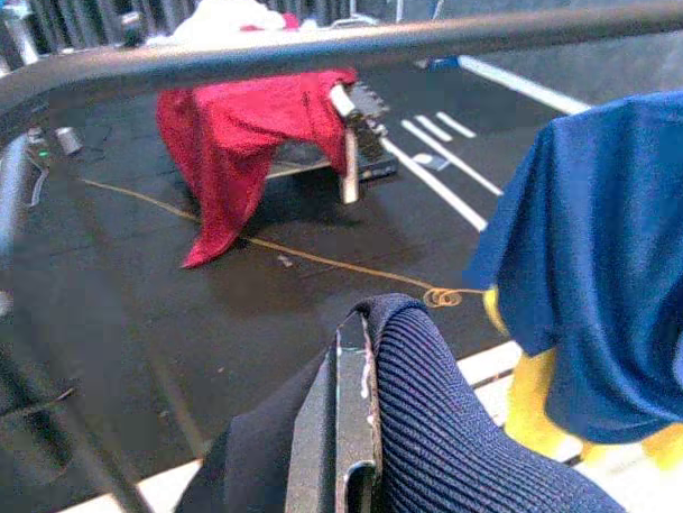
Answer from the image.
[INFO] the surface at (x=442, y=410) ↔ the surface at (x=366, y=385) distance: 1.3 centimetres
[INFO] camera-nearest of the surface at (x=486, y=237) and the surface at (x=349, y=332): the surface at (x=349, y=332)
[INFO] the surface at (x=630, y=190) depth (from camera): 47.4 centimetres
[INFO] the surface at (x=526, y=319) range from camera: 57.2 centimetres
[INFO] the surface at (x=366, y=385) distance to camera: 7.8 centimetres
[INFO] camera range to the surface at (x=442, y=410): 7.6 centimetres
[INFO] the surface at (x=513, y=275) camera depth: 56.1 centimetres
